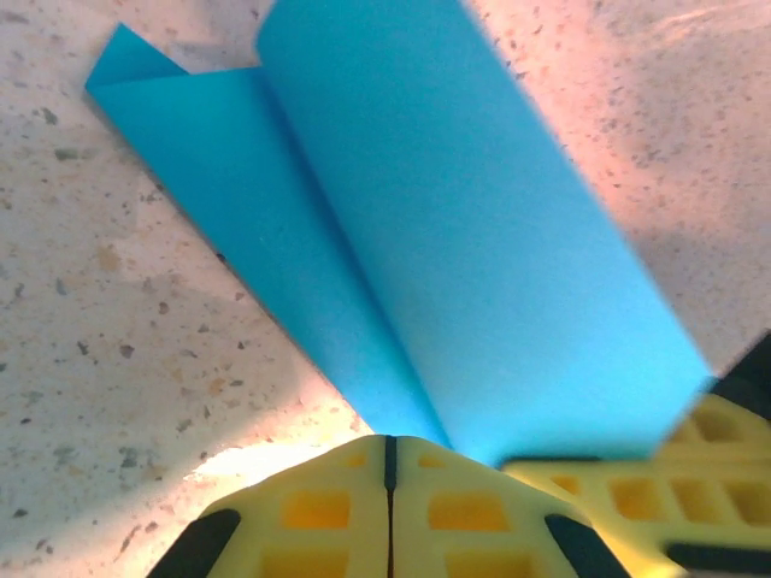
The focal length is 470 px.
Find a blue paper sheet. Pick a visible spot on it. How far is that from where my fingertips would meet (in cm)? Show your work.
Where the fingertips would meet: at (391, 460), depth ≈ 9.3 cm
Blue paper sheet: at (416, 229), depth ≈ 9.3 cm
Forward = object depth - fingertip depth = 9.3 - 9.3 = 0.0 cm
Right of the fingertips ≈ 0.5 cm
Down from the fingertips ≈ -4.6 cm
Total distance = √(forward² + right² + down²) = √(0.0² + 0.5² + (-4.6)²) = 4.6 cm
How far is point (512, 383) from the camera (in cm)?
10.3
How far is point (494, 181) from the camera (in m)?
0.08
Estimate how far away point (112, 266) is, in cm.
8.0
